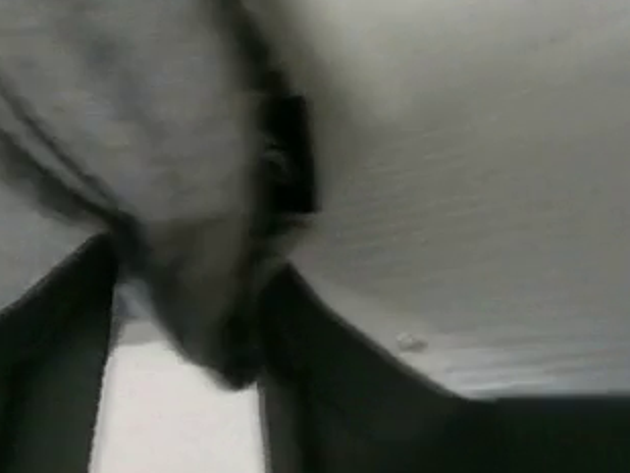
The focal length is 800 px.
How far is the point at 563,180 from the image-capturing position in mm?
116

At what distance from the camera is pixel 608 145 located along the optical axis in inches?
4.31

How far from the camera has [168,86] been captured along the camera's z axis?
0.429 feet

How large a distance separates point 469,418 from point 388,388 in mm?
50

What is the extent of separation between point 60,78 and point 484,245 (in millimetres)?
79

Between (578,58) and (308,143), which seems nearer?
(578,58)

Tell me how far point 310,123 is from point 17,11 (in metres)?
0.057

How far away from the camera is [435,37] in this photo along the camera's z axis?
10.8 cm

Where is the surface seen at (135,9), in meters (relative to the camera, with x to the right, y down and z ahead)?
(-0.029, -0.037, 0.124)

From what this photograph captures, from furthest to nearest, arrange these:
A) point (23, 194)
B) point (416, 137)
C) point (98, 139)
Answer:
point (23, 194)
point (98, 139)
point (416, 137)

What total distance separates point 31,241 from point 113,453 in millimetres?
101

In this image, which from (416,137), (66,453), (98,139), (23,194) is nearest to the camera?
(66,453)

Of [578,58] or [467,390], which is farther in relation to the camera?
[467,390]

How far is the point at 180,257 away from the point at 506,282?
5.8 cm

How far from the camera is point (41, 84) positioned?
0.467 feet

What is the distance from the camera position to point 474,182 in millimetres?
123

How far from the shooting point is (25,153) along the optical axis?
0.157m

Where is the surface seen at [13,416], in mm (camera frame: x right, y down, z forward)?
(-29, 17, 74)

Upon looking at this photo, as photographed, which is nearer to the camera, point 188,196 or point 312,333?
point 312,333

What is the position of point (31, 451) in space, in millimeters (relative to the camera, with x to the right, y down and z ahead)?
(-29, 22, 80)

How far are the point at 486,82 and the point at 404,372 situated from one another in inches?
1.70

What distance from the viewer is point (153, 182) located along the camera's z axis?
0.143 metres

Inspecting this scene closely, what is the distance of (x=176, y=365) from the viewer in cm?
19.7
